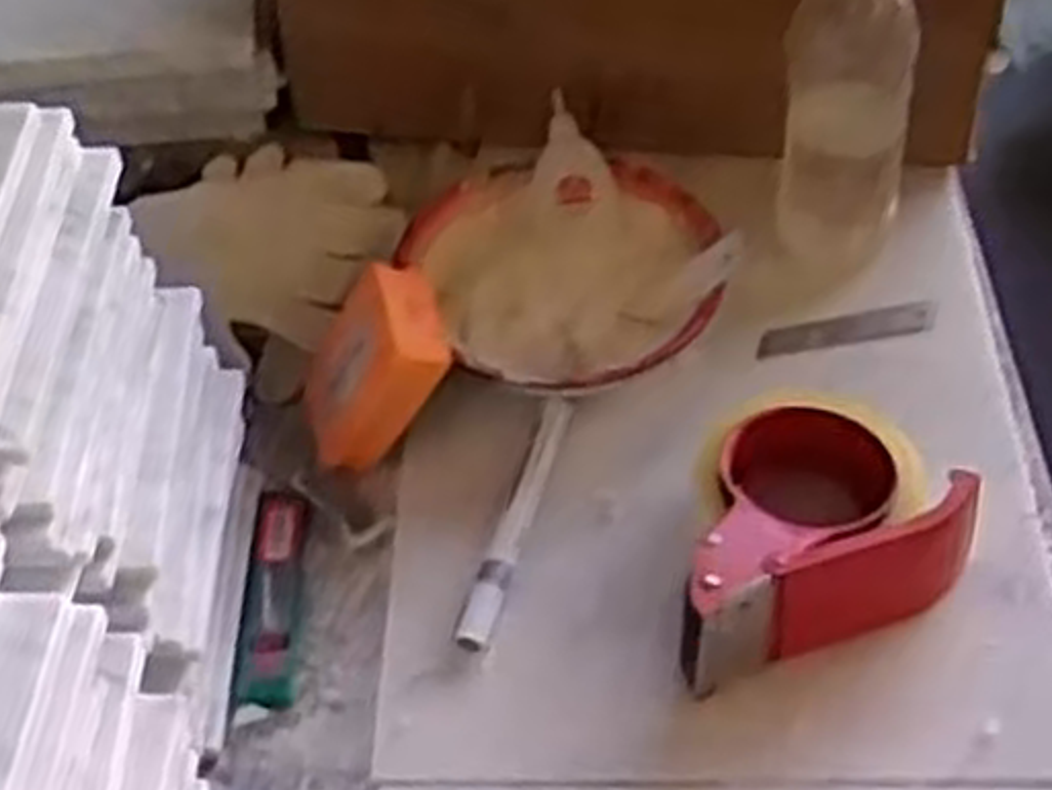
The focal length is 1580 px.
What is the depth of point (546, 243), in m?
0.791
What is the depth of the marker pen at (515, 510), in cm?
74.2
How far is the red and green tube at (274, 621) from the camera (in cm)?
73.3
